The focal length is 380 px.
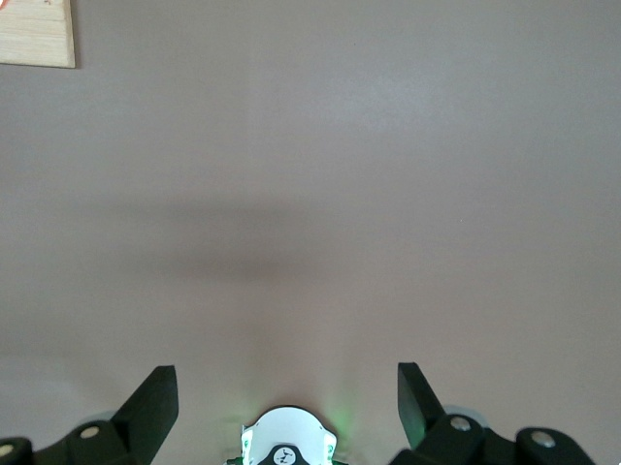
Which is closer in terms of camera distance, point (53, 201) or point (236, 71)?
point (236, 71)

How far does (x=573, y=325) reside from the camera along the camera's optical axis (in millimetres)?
686

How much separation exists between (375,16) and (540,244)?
471 millimetres

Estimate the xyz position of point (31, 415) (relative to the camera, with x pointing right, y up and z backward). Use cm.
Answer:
(-57.3, -37.0, -75.9)

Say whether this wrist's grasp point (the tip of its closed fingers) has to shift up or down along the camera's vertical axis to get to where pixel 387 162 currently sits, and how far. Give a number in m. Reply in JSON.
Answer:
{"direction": "up", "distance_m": 0.179}

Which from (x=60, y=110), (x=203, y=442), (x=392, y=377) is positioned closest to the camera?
(x=60, y=110)

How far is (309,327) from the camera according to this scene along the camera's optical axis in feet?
2.29

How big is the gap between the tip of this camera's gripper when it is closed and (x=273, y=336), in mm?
560

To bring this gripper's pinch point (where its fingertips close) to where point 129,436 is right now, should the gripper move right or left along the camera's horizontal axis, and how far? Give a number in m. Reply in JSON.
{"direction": "left", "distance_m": 0.045}

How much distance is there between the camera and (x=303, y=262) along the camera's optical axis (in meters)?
0.67

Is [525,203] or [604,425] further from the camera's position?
[604,425]

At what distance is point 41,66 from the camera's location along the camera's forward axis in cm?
59.1

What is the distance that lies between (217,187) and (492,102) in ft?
1.54

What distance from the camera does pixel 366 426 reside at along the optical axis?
0.75 m

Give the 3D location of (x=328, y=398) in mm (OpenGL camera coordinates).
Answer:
(31, -324, -734)

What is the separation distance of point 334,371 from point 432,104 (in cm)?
51.0

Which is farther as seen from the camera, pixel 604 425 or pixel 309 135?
pixel 604 425

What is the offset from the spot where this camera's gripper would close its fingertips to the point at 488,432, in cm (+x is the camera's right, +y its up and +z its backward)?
(6.0, 0.4, 6.0)

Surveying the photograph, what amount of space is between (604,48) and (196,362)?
871 millimetres

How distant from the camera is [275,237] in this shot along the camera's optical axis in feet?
2.16

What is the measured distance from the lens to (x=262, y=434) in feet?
2.32

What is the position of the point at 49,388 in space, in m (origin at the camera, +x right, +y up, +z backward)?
(-0.527, -0.310, -0.743)

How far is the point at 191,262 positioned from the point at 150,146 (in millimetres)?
209

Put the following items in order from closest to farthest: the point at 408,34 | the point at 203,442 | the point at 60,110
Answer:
the point at 408,34, the point at 60,110, the point at 203,442

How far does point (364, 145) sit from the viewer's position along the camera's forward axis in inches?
24.25

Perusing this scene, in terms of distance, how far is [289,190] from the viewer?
63.6cm

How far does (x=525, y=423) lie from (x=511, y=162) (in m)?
0.52
